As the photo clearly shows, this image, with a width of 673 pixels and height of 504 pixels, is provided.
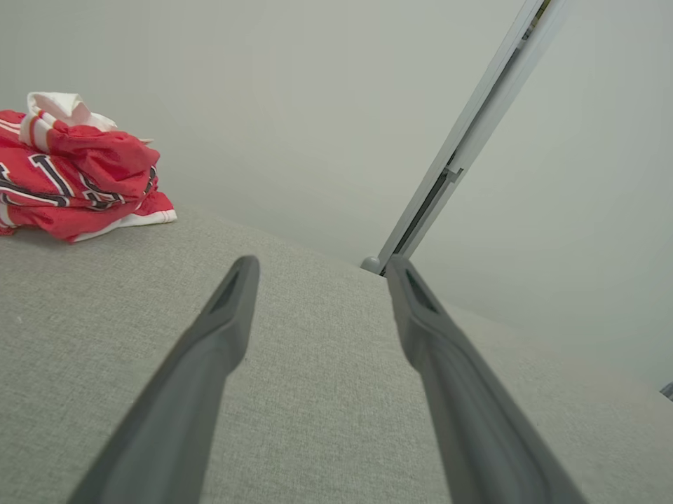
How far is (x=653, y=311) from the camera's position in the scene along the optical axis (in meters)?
0.892

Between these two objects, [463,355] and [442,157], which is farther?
[442,157]

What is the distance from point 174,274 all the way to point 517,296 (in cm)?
84.3

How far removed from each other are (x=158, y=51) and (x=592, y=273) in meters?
1.074

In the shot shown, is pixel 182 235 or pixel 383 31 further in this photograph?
pixel 383 31

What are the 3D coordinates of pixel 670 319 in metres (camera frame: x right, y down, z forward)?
(0.937, 0.188, 0.904)

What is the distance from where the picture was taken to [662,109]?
66.9cm

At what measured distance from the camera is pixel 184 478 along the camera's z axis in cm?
5.9

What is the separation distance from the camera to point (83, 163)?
0.845 ft

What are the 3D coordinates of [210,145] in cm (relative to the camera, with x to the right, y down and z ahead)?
(-25.0, -21.2, 68.7)

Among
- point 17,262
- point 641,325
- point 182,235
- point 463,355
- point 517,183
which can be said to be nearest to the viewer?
point 463,355

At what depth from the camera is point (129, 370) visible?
0.212 metres

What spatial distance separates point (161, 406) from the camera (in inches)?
2.45

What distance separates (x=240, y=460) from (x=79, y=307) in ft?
0.516

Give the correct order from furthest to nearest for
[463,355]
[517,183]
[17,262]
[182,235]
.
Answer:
1. [517,183]
2. [182,235]
3. [17,262]
4. [463,355]

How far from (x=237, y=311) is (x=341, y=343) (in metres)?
0.239

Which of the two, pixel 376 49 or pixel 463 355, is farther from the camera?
pixel 376 49

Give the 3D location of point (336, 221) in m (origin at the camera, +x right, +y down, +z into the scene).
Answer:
(0.002, -0.067, 0.766)

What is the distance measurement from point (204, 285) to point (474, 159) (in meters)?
0.626

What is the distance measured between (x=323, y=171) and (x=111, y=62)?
0.435m

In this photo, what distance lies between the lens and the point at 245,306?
0.092 m

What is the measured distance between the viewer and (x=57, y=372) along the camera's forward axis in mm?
193

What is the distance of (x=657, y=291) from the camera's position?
2.833 ft
